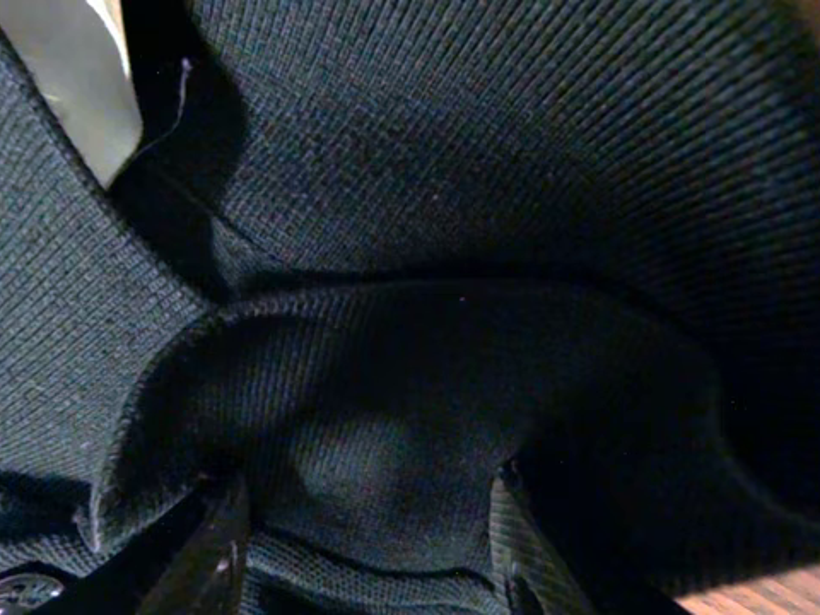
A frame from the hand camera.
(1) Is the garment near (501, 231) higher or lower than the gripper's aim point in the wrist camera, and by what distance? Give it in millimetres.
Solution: Up: 46 mm
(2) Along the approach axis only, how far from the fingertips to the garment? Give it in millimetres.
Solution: 10 mm
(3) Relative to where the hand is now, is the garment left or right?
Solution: Right
